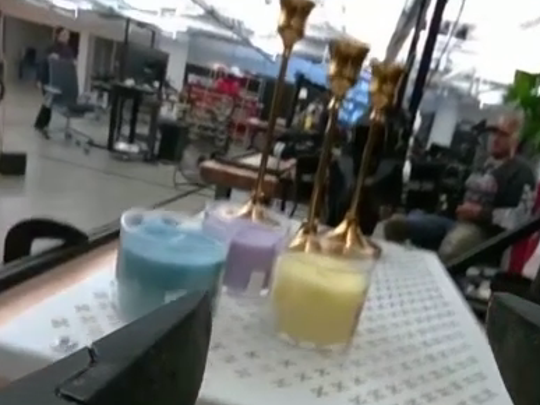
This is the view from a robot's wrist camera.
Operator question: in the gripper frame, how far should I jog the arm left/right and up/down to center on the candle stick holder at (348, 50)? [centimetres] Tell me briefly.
Move 1.2 centimetres right and 7.3 centimetres up.
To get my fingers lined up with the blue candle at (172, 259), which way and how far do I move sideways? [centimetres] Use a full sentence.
Taken left-right from the claw, the blue candle at (172, 259) is located 7.1 centimetres left.
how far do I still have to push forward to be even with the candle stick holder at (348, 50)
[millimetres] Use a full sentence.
The fingertips would come level with the candle stick holder at (348, 50) after a forward move of 233 millimetres.
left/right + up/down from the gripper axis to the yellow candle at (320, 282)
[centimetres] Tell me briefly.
Go 0.7 centimetres left and 3.3 centimetres down.
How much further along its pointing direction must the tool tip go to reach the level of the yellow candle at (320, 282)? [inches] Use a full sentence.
Moving straight along its axis, the tool tip reaches the level of the yellow candle at (320, 282) after 3.7 inches.
